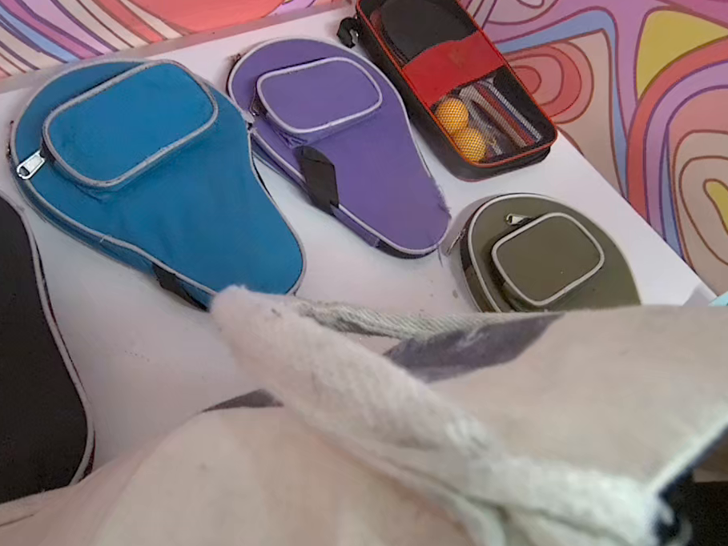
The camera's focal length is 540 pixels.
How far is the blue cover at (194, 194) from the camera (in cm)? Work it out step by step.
Actual size ≈ 27.5 cm
Opposite edges: (36, 92), (303, 265)
Size in pixels = √((303 - 36)² + (265 - 92)²) = 318 px
Depth = focal length × actual size / size in pixels = 540 × 27.5 / 318 = 46.7 cm
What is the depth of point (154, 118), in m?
0.470
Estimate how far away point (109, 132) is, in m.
0.452
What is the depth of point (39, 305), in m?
0.380
